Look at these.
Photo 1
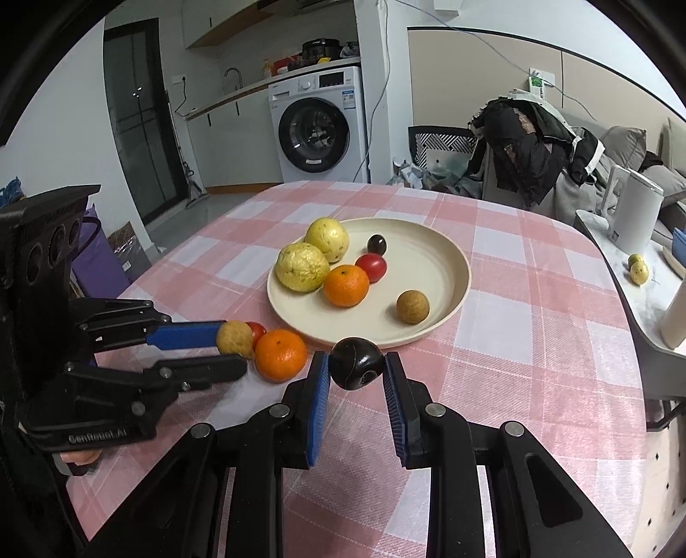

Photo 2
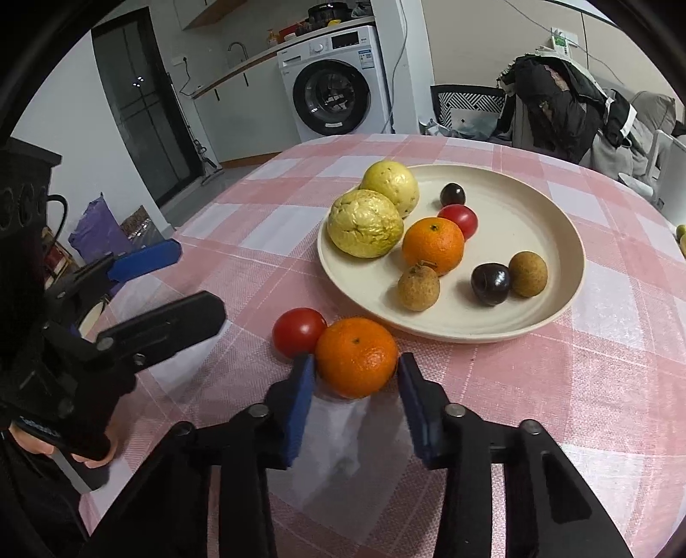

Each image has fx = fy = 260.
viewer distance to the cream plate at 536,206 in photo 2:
7.2 inches.
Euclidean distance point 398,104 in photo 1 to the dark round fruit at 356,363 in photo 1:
77.6 inches.
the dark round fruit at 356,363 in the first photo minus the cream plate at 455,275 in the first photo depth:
-5.5 inches.
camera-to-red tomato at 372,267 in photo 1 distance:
10.0 inches.
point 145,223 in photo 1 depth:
74.2 inches.
